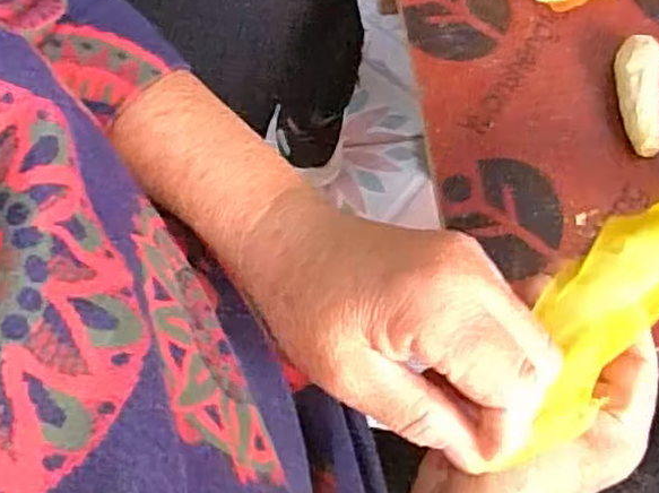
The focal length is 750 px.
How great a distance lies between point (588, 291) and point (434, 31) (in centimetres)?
20.1

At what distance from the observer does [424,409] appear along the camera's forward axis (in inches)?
10.32

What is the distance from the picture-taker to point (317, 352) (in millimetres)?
260

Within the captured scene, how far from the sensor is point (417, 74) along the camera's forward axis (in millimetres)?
442

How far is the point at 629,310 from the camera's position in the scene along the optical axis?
12.70 inches

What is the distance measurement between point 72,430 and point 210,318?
9.4 cm

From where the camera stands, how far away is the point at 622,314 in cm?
32.1

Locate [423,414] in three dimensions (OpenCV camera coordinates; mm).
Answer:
(33, 58, 262)

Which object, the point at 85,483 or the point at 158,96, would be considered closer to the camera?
the point at 85,483

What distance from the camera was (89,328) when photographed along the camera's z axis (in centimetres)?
19.9

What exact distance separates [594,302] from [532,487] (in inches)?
3.19

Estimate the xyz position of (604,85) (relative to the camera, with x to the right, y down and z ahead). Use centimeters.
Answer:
(16.5, -9.7, 44.0)

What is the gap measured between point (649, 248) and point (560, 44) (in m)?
0.168

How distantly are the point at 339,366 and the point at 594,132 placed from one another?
25.4 cm

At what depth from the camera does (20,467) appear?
17.7cm

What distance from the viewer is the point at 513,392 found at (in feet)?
0.792

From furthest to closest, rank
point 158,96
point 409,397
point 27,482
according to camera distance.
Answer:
point 158,96 > point 409,397 > point 27,482

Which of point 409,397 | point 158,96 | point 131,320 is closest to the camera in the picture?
point 131,320

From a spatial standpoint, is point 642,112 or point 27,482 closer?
point 27,482

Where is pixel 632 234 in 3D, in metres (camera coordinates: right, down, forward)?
(0.137, -0.006, 0.334)

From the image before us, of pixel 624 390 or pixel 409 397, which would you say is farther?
pixel 624 390

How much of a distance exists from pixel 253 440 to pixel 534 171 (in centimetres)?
24.5

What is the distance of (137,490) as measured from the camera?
7.27 inches
